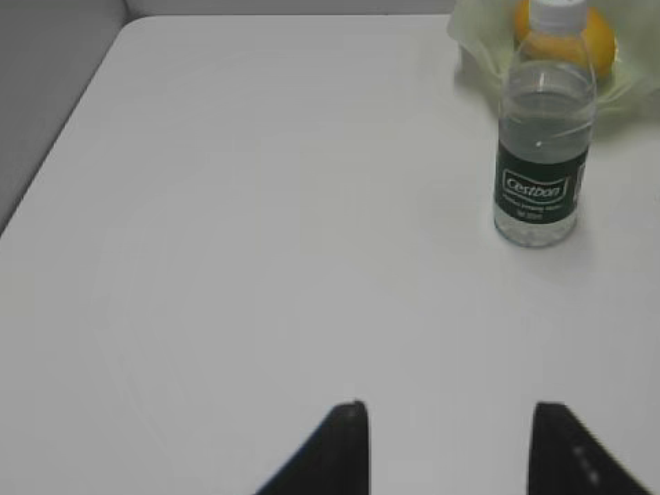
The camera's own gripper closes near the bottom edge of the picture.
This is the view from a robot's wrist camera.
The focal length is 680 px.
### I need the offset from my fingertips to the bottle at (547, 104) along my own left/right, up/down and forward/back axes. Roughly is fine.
right 2in, up 1in, forward 12in

